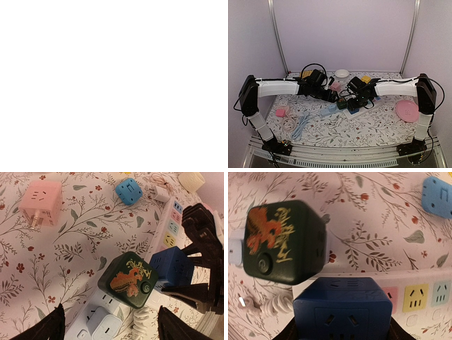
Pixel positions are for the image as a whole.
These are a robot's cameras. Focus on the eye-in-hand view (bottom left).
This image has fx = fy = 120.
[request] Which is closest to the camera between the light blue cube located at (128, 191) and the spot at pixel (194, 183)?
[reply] the light blue cube located at (128, 191)
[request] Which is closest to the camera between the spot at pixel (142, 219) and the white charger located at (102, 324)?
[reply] the white charger located at (102, 324)
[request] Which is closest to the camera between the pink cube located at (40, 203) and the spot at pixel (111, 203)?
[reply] the pink cube located at (40, 203)
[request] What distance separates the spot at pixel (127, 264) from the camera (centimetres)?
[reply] ~13.5 cm
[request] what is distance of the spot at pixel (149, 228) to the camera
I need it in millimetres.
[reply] ~267 mm
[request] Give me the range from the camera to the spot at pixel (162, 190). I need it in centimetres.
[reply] ~28.1 cm
